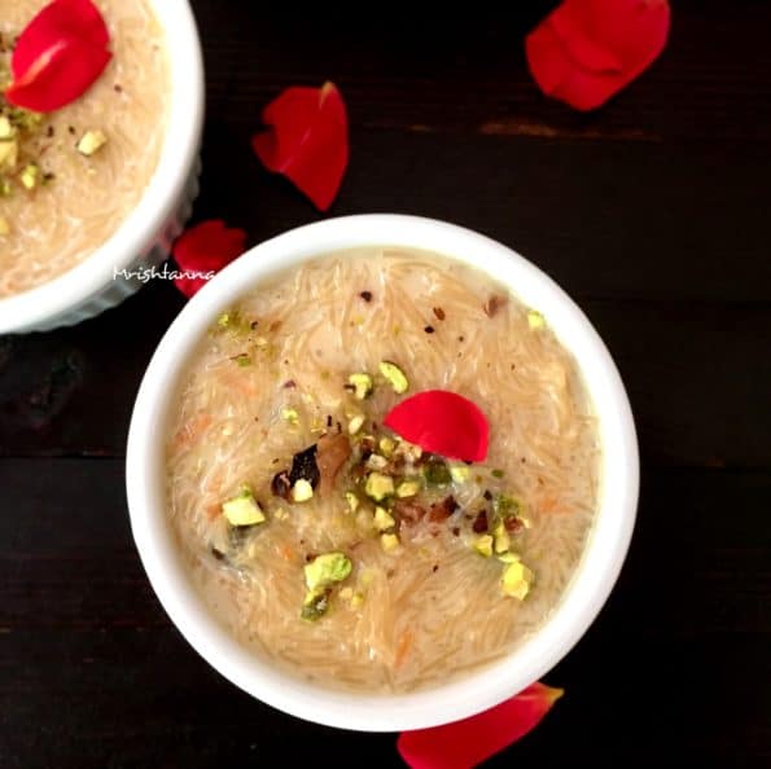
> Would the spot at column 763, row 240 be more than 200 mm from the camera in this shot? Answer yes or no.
Yes.
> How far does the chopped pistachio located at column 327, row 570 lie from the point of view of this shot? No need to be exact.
About 262 mm.
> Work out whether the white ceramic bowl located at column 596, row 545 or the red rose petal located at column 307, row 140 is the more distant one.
The red rose petal.
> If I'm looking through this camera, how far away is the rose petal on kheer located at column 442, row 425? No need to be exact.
About 262 mm.
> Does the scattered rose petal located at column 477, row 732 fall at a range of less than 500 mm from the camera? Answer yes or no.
Yes.
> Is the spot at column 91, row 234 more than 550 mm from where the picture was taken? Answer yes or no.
No.
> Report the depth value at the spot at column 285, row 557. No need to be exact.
About 265 mm.
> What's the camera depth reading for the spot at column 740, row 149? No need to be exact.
About 325 mm.
